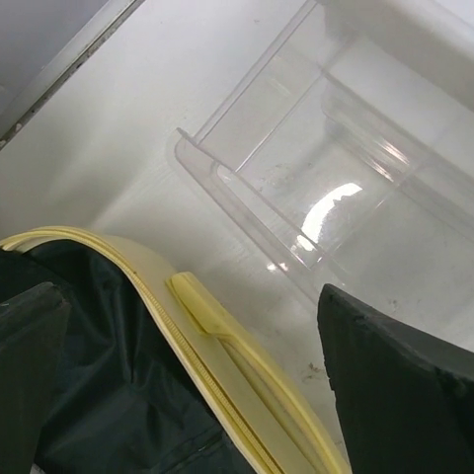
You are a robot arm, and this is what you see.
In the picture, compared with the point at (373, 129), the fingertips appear lower.
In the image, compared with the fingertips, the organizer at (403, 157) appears higher.
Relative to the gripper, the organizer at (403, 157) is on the right.
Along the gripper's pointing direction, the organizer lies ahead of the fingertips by 17.3cm.
